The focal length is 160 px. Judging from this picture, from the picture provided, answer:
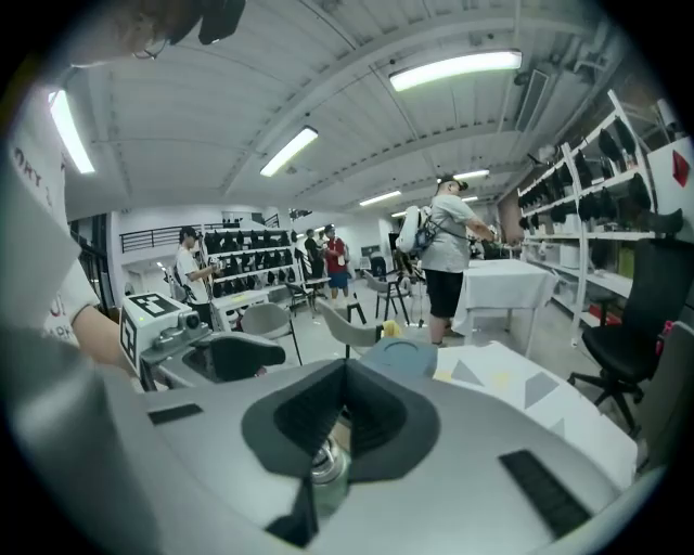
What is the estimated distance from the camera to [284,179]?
3075 millimetres

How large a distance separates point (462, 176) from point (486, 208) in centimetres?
249.4

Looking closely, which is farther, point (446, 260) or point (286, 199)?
point (286, 199)

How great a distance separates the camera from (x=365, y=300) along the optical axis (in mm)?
3642

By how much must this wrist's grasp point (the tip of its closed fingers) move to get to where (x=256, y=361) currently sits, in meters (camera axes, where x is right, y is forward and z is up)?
(-0.117, 0.076, -0.056)

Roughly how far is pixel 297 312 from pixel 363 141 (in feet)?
11.49

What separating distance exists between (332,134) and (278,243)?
231.9 centimetres

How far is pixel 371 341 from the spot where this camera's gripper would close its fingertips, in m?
0.84

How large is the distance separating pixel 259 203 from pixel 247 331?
3471 millimetres

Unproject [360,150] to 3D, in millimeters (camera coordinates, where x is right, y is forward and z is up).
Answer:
(176, 2511, 2334)

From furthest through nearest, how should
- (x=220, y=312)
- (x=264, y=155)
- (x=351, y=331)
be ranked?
1. (x=264, y=155)
2. (x=220, y=312)
3. (x=351, y=331)

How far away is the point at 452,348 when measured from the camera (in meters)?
0.42

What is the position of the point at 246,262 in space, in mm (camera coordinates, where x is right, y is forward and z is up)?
(-1947, 2730, 285)

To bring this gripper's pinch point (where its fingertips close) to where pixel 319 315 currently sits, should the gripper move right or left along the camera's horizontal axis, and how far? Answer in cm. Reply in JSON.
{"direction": "left", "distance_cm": 59.5}

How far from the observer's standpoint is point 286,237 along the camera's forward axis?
346.5 cm

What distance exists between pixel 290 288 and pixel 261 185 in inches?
94.12

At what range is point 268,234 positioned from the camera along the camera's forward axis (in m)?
3.06

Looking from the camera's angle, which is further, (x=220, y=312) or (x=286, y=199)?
(x=286, y=199)

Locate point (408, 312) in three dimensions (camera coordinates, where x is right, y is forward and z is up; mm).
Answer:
(950, 2577, -574)

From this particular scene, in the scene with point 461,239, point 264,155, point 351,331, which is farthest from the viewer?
point 264,155

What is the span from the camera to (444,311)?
126.9 cm

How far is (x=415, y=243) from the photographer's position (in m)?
1.25

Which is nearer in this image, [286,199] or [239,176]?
[239,176]

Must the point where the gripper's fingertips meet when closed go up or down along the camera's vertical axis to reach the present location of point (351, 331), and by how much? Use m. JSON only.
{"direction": "down", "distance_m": 0.242}

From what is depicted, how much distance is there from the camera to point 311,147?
2240mm

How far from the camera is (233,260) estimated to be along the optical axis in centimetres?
252.0

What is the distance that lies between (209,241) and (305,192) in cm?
264.8
